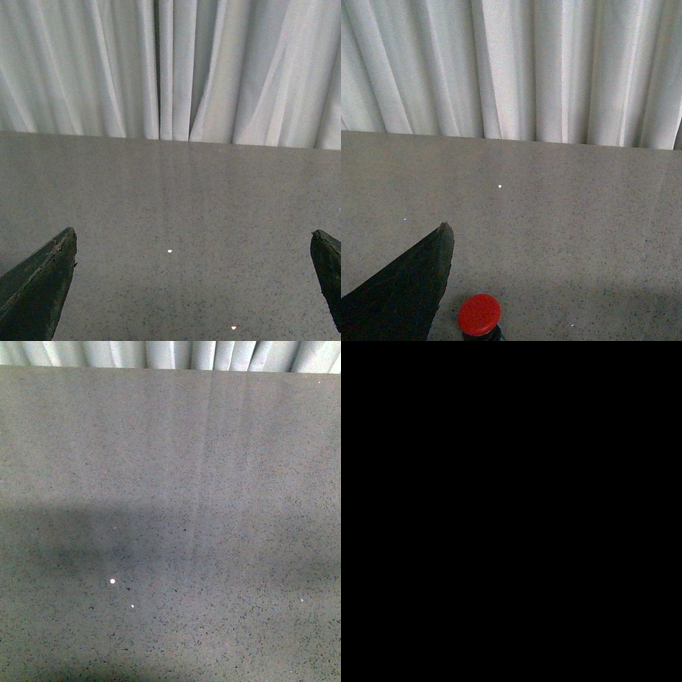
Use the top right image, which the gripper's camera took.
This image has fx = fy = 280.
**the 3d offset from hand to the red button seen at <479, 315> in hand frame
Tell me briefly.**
Head 6.3cm to the left, 16.5cm down and 7.7cm forward.

